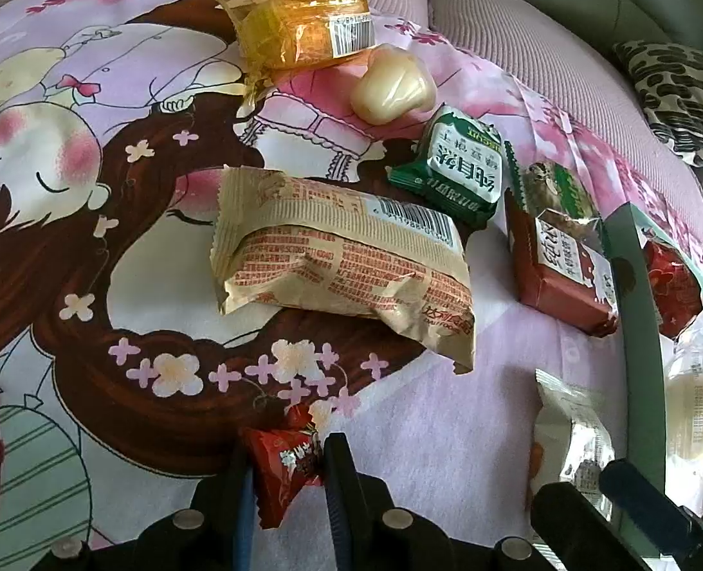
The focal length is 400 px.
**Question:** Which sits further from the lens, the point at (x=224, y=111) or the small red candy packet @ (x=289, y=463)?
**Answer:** The point at (x=224, y=111)

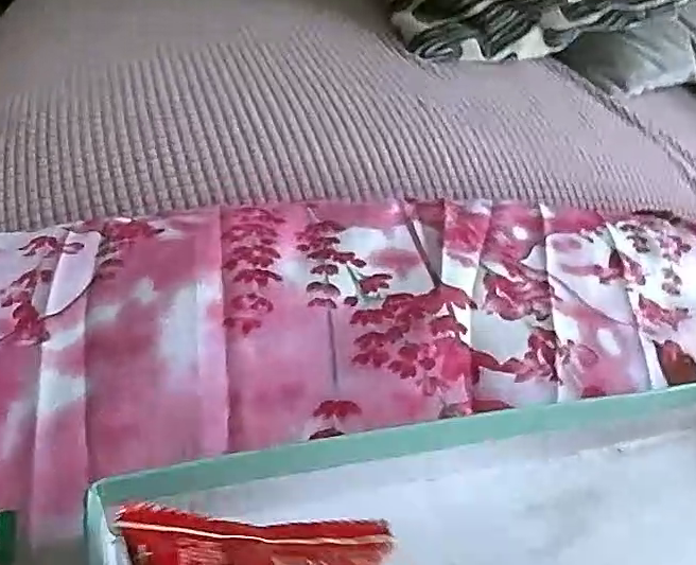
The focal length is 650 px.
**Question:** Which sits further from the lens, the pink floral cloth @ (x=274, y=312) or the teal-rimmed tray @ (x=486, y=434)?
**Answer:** The pink floral cloth

